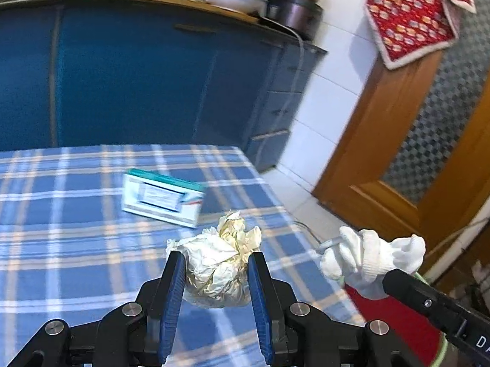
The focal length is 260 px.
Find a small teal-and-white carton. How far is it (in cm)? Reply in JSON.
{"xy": [152, 195], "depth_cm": 28.5}
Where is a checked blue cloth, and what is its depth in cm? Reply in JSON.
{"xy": [12, 241], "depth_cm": 21.7}
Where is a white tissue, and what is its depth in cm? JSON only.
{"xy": [216, 254], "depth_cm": 11.5}
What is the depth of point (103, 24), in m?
0.43
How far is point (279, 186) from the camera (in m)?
1.47
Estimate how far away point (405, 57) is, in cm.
79.8
